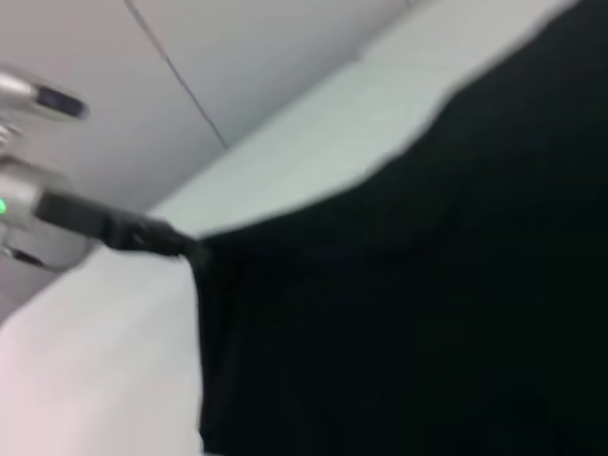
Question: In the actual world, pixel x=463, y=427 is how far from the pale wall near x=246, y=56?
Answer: It's about 65.0 cm.

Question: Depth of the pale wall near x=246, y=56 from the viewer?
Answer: About 82.4 cm.

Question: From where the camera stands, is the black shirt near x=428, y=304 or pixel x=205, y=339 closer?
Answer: Closer: the black shirt near x=428, y=304

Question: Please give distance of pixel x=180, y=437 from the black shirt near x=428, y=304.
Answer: Estimated: 19.6 cm.

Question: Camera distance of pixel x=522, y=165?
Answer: Depth: 44.0 cm.

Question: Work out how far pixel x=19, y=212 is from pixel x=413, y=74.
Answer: 46.6 cm or so.

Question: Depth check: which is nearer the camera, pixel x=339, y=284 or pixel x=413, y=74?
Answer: Pixel x=339, y=284 is in front.

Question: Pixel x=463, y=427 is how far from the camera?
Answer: I'd estimate 30.4 cm.

